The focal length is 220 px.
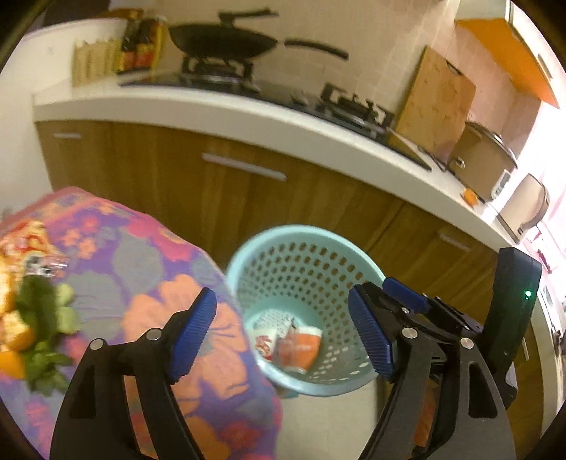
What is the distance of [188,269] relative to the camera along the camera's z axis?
198mm

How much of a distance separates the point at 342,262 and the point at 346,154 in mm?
198

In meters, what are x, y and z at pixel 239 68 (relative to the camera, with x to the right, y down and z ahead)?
(-0.123, -0.464, 0.472)

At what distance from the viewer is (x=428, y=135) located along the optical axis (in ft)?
2.254

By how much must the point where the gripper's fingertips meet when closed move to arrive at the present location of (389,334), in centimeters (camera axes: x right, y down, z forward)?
(4.1, 0.3, -6.1)

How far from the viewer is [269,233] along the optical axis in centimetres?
34.3

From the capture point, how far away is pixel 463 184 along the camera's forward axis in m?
0.537

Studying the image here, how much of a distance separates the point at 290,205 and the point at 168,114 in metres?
0.271

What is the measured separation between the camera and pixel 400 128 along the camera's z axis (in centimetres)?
69.5

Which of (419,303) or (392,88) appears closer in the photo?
(419,303)

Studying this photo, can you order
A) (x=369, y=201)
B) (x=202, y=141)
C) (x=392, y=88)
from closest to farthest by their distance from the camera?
1. (x=202, y=141)
2. (x=369, y=201)
3. (x=392, y=88)

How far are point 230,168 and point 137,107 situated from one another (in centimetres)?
21.0

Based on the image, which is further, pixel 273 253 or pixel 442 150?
pixel 442 150

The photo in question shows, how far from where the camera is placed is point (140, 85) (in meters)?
0.299

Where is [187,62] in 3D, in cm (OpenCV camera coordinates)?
(-28.2, -50.5, 44.4)

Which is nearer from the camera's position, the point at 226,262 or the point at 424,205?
the point at 424,205

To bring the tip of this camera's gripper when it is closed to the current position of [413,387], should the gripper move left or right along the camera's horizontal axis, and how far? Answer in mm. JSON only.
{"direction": "right", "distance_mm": 39}

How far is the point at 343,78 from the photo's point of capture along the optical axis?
657mm

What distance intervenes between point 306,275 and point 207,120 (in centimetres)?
34.3

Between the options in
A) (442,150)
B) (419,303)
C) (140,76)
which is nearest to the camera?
(419,303)

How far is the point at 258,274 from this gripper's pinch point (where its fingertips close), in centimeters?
25.5

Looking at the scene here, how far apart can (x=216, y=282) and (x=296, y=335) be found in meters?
0.296

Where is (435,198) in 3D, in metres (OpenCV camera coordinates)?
(0.279, -0.065, 0.325)

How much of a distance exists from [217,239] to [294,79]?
66.9cm

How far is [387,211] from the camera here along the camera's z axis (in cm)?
38.0

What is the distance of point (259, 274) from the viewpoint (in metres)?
0.388

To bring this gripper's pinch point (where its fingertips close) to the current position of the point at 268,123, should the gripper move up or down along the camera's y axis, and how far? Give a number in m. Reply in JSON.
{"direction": "up", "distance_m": 0.193}
